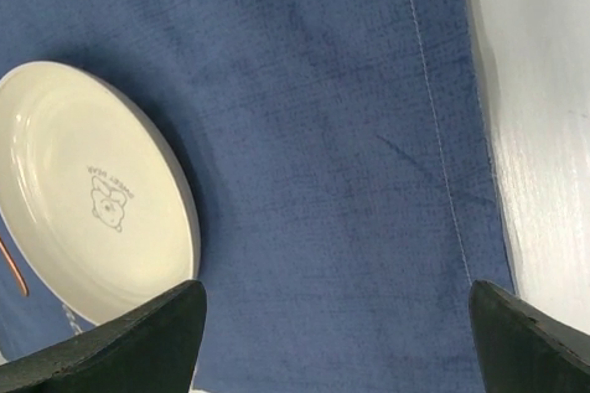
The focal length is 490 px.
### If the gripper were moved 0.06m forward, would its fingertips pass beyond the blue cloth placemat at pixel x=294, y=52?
no

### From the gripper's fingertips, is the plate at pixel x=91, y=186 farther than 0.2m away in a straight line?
yes

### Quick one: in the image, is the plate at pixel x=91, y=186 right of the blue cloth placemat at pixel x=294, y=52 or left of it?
left

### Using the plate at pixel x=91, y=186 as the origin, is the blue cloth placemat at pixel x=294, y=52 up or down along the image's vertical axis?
up

